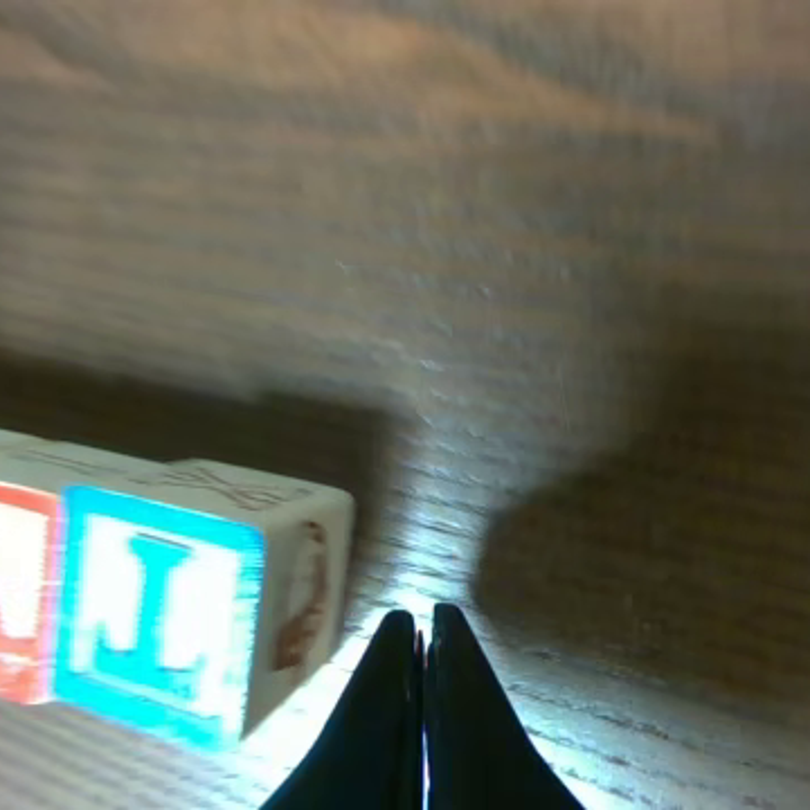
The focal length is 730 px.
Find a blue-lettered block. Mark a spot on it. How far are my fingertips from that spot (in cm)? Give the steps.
Where the fingertips would meet: at (408, 670), depth ~ 9.5 cm
Blue-lettered block: at (163, 561), depth ~ 9.1 cm
Forward = object depth - fingertip depth = 9.1 - 9.5 = -0.4 cm
Right of the fingertips ~ -3.0 cm
Down from the fingertips ~ -1.5 cm
Distance = sqrt(forward**2 + right**2 + down**2) = sqrt((-0.4)**2 + (-3.0)**2 + (-1.5)**2) = 3.4 cm
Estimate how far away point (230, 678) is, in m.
0.088
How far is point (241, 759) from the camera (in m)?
0.124
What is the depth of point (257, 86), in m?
0.120
